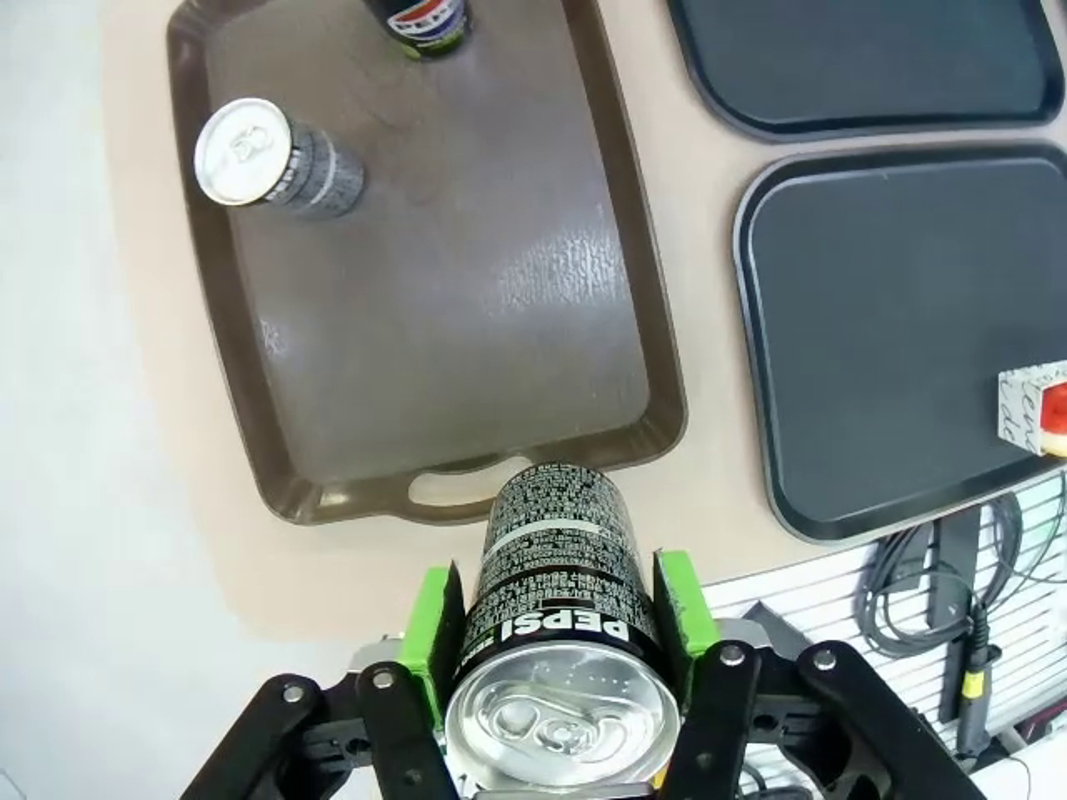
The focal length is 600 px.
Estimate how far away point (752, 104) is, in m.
0.330
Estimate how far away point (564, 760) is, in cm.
10.5
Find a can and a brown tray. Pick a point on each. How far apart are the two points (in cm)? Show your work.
Can: pixel (561, 704), depth ≈ 10.4 cm
Brown tray: pixel (469, 324), depth ≈ 37.3 cm
Gap in the image plane ≈ 11.7 cm
Depth gap = 37.3 − 10.4 = 26.9 cm
Straight-line distance = √(gap in the image plane² + depth gap²) = √(11.7² + 26.9²) = 29.3 cm
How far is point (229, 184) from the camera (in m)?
0.244
